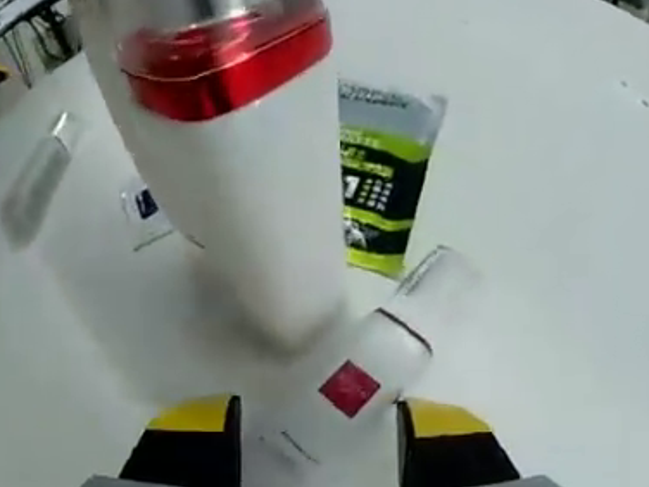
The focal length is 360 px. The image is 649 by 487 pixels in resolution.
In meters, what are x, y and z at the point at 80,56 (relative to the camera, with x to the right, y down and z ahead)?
(-0.382, -0.293, 0.423)

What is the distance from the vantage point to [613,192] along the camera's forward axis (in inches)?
7.51

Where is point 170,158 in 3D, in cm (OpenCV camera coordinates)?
(-3.3, -1.8, 7.1)

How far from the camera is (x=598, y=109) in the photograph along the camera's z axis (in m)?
0.247

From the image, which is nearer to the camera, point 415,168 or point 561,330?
point 561,330

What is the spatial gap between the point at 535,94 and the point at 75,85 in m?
0.511

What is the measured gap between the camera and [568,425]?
0.390ft

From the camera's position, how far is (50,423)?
13.1 centimetres

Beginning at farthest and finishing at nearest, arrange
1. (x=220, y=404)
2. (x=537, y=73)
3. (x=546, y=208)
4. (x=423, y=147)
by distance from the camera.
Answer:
(x=537, y=73), (x=423, y=147), (x=546, y=208), (x=220, y=404)

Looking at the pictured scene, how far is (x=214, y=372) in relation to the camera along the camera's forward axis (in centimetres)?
14.9

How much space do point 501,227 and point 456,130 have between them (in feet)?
0.277

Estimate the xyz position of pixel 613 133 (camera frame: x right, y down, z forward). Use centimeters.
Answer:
(24.5, -9.2, 22.8)

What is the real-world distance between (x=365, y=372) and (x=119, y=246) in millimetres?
162

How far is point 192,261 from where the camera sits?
0.184 m

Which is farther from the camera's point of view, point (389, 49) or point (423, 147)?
point (389, 49)

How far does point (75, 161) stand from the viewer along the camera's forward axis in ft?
0.827

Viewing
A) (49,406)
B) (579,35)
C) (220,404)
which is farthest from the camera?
(579,35)

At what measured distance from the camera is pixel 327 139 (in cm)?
8.3

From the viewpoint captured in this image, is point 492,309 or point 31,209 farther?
point 31,209

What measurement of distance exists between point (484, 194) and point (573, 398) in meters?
0.122

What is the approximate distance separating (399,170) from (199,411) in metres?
0.166

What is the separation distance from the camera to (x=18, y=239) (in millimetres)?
207

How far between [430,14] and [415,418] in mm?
437
